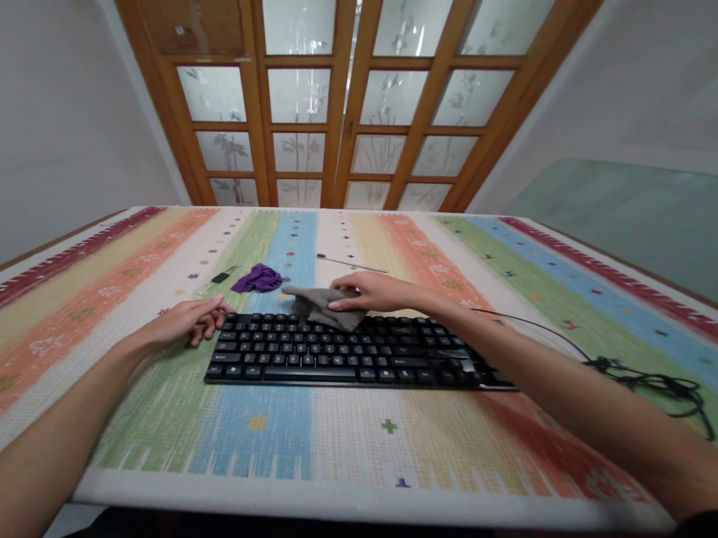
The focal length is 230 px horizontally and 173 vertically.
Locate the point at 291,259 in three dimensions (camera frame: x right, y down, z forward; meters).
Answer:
(-0.160, -0.029, 0.528)

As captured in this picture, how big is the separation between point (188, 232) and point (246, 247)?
21.4cm

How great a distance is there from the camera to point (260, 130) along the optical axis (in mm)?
1612

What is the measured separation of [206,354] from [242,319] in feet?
0.263

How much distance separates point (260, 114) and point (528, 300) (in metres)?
2.085

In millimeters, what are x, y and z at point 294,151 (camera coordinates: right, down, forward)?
(-514, -1255, 1807)

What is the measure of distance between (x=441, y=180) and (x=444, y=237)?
5.670 ft

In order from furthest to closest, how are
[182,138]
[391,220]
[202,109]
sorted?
[182,138], [202,109], [391,220]

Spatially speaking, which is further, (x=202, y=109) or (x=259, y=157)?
(x=259, y=157)

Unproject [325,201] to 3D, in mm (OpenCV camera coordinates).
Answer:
(-327, -852, 2202)

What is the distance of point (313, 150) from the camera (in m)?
1.825

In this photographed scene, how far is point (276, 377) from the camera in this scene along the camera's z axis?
0.274 metres

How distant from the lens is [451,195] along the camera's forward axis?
2340 millimetres

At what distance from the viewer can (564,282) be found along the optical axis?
2.077 feet

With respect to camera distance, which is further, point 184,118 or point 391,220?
point 184,118

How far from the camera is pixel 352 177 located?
6.923ft

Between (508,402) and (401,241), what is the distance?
1.582 feet

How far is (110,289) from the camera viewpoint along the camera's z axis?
34.6 cm

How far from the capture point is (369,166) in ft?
6.633

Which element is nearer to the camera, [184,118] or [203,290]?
[203,290]

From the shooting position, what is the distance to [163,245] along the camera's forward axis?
1.640 feet

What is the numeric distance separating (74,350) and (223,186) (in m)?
2.168

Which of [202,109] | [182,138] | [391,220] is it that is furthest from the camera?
[182,138]
